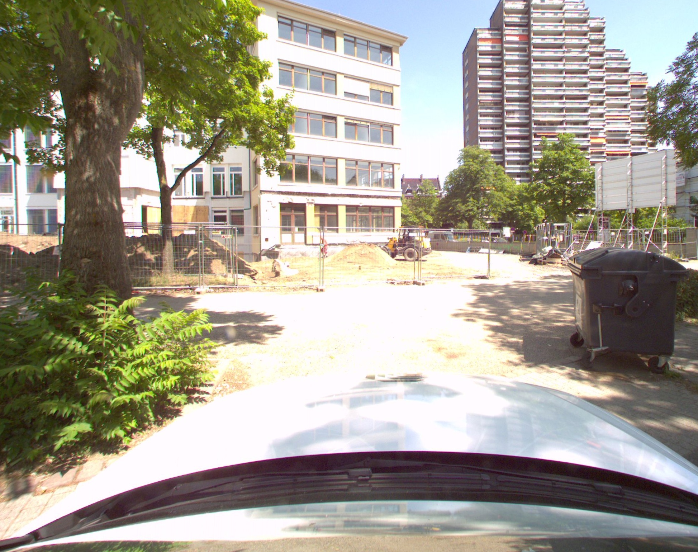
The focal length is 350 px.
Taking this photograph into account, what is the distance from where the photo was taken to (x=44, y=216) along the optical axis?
3687 cm

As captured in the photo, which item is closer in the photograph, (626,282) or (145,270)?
(626,282)

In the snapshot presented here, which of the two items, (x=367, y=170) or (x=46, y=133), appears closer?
(x=46, y=133)

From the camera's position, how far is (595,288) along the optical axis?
3883mm

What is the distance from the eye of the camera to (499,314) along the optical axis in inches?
278

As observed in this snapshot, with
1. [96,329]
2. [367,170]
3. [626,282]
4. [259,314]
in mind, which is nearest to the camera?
[96,329]

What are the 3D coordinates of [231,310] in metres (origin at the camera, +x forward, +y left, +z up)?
(8.47, 2.62, -0.75)

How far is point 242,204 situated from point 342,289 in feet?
85.9

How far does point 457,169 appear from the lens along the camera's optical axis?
39772 millimetres

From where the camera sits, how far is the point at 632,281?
3668 millimetres

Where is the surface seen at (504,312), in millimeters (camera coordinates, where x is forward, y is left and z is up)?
(7324, -3399, -774)

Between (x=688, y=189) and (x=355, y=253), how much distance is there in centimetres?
5395

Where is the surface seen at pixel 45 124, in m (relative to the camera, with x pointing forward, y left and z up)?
(2.38, 1.92, 0.96)

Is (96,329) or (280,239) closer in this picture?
(96,329)

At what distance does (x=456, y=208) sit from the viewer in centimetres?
3988

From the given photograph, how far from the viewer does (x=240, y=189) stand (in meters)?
41.6

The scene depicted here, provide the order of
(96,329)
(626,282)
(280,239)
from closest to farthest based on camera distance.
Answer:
1. (96,329)
2. (626,282)
3. (280,239)

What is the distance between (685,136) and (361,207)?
27043mm

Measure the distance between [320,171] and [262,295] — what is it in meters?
28.3

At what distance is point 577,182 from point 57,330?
1465 inches

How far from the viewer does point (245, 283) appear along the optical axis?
40.4 feet

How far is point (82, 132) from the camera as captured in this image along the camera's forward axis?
135 inches

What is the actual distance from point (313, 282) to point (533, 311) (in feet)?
25.7
